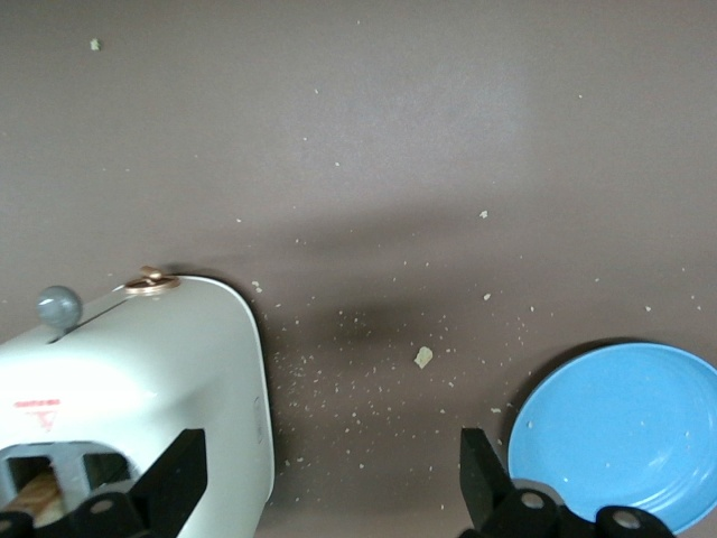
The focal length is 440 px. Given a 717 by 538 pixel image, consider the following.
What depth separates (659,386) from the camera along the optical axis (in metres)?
0.374

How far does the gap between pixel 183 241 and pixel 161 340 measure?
137 mm

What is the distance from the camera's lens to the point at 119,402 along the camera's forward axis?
221mm

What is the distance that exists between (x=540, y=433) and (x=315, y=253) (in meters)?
0.257

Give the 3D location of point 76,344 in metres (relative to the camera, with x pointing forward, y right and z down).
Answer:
(0.227, -0.150, 0.037)

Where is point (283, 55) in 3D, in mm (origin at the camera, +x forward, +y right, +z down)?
(330, -60, -167)

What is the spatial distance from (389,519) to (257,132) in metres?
0.376

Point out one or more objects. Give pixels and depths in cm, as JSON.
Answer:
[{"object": "grey knob", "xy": [56, 304], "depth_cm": 22.8}]

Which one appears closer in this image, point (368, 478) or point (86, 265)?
point (86, 265)

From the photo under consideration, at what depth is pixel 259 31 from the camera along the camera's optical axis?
0.327m

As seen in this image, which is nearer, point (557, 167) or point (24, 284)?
point (557, 167)

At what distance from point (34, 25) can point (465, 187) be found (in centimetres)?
35.5

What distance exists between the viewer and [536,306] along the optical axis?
14.48 inches

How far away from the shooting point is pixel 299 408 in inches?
15.61

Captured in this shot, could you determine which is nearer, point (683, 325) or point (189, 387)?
point (189, 387)

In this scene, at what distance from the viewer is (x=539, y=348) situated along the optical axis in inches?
14.80

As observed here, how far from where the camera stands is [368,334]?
0.378m

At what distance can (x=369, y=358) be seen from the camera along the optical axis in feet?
1.257
